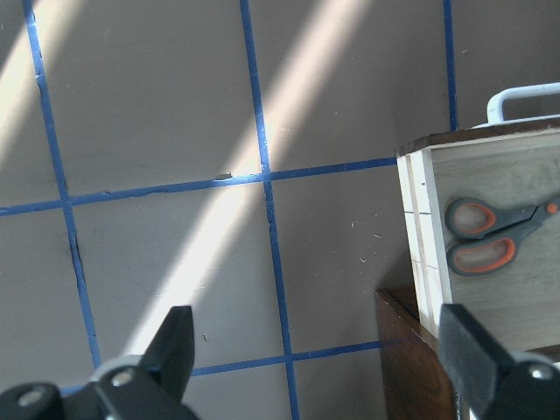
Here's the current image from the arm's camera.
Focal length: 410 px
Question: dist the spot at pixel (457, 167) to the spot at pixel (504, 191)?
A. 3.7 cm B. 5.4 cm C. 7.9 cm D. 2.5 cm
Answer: B.

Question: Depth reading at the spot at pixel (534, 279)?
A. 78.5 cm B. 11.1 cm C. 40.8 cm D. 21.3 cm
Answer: C.

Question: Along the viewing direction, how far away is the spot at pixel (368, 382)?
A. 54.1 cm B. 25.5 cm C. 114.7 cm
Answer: A.

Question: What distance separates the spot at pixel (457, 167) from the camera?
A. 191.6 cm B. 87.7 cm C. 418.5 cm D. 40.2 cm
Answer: D.

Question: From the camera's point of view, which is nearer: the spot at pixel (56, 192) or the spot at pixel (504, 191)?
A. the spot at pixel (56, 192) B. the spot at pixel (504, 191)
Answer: B.

